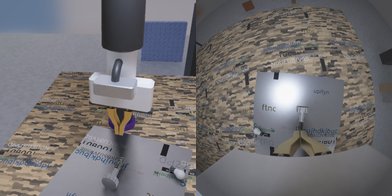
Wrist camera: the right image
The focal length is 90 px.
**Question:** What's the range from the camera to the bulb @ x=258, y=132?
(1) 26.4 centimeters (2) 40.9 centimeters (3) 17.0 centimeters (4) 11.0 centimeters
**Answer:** (1)

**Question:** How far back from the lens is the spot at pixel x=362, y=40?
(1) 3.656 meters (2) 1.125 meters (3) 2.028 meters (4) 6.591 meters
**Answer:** (2)

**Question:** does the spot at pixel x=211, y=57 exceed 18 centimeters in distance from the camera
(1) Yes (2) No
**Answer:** (1)

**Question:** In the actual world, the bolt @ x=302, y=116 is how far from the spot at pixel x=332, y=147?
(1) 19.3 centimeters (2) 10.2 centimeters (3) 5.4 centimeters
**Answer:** (1)

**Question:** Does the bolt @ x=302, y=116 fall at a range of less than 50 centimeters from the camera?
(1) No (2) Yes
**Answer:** (2)

